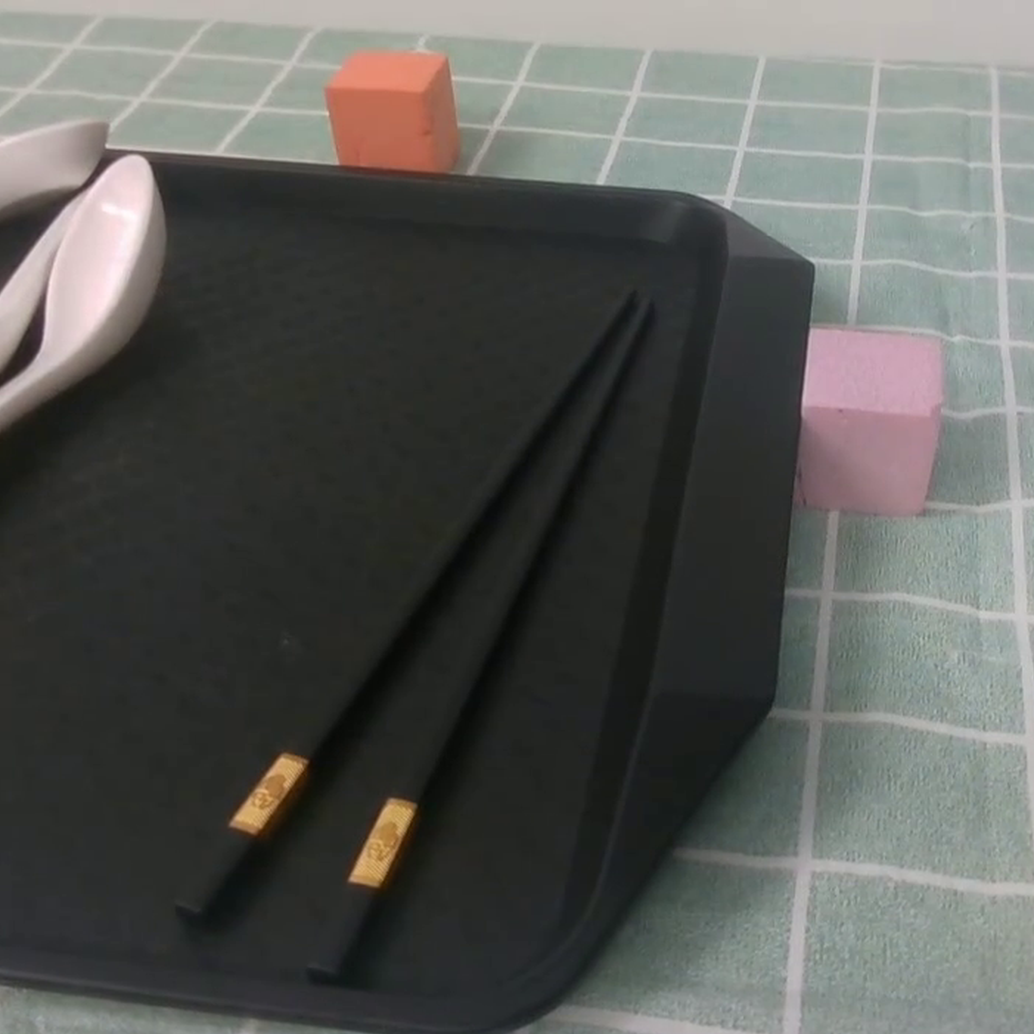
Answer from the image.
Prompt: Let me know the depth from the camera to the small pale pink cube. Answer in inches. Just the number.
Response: 12.7

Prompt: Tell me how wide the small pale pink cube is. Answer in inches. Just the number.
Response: 1.3

